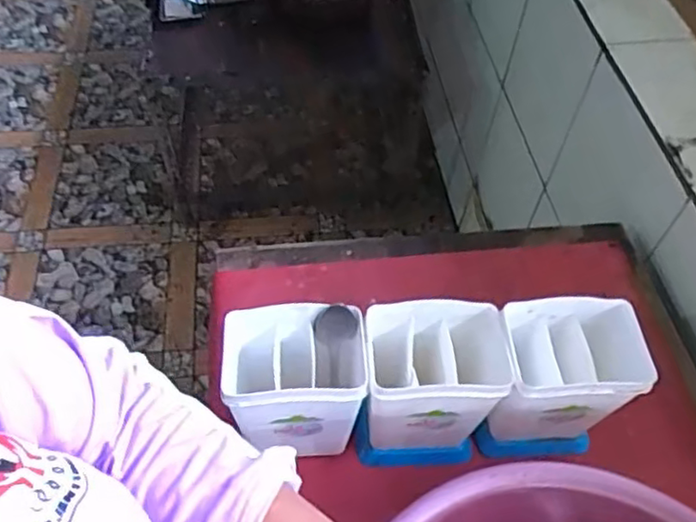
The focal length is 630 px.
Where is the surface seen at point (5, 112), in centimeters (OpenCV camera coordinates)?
(-109.7, -47.5, 201.7)

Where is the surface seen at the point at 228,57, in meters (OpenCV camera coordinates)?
(-0.285, -0.484, 1.499)

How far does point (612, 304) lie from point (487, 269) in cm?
24.9

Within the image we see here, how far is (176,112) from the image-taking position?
2.051 meters

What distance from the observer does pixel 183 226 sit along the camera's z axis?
169.8 cm

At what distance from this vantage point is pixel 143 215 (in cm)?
174.6

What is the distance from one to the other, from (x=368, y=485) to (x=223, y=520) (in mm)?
362

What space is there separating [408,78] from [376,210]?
0.472 m

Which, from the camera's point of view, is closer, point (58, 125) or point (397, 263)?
point (397, 263)

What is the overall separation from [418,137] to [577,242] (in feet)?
3.638

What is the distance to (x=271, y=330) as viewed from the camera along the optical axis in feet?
1.941

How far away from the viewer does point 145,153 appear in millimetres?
1886

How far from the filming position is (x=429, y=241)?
82.6 centimetres

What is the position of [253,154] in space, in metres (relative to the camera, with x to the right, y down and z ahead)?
(-0.286, -0.319, 1.895)

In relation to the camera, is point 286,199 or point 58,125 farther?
point 58,125

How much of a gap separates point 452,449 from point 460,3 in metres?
1.291

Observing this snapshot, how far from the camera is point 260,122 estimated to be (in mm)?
2040

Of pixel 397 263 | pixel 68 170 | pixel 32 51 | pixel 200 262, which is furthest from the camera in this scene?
pixel 32 51

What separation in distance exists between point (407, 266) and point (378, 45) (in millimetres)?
728

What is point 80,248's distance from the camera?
66.07 inches

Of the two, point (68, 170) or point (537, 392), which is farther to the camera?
point (68, 170)

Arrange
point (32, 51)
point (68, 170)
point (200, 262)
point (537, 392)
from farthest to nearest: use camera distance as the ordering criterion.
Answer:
point (32, 51) > point (68, 170) > point (200, 262) > point (537, 392)

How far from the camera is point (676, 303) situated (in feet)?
2.579
